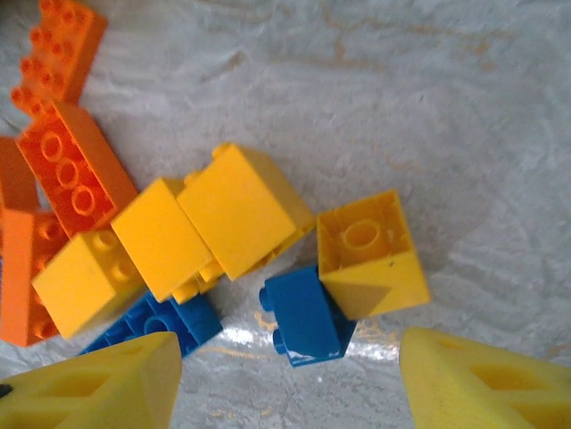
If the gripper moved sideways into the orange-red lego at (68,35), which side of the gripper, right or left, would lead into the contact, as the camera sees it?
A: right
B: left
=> B
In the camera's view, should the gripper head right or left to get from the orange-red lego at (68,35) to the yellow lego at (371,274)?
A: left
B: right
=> B
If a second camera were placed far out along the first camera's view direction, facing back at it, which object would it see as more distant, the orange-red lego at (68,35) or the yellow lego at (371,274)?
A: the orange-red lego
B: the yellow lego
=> B
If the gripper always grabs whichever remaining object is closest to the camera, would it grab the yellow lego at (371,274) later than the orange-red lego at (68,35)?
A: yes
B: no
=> B
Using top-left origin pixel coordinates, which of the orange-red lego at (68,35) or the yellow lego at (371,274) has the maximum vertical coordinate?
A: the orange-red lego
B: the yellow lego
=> B
